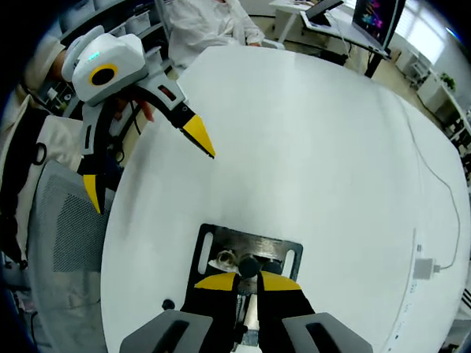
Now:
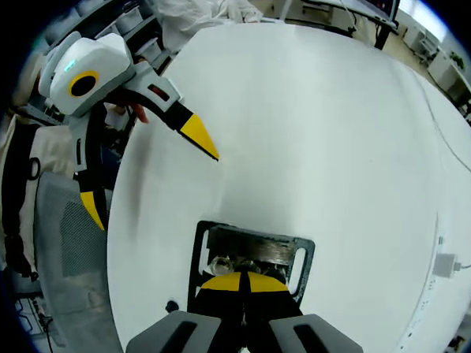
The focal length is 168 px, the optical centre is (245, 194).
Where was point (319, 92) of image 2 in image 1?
[309, 113]
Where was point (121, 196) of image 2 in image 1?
[119, 196]
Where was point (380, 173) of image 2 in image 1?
[362, 185]
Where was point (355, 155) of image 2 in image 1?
[339, 169]
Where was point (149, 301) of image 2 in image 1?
[141, 301]
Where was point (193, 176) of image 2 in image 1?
[194, 181]
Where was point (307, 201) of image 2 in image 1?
[296, 207]
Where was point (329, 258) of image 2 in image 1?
[316, 258]
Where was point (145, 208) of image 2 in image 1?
[144, 208]
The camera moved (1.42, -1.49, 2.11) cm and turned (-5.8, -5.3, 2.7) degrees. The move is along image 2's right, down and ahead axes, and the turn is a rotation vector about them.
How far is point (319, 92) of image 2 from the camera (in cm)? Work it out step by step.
Match in image 1: (309, 113)
Lens distortion: too large to triangulate
Depth by eye ≈ 20.2 cm
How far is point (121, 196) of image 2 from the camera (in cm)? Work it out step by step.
Match in image 1: (119, 196)
Lens distortion: too large to triangulate
Depth by eye ≈ 22.0 cm
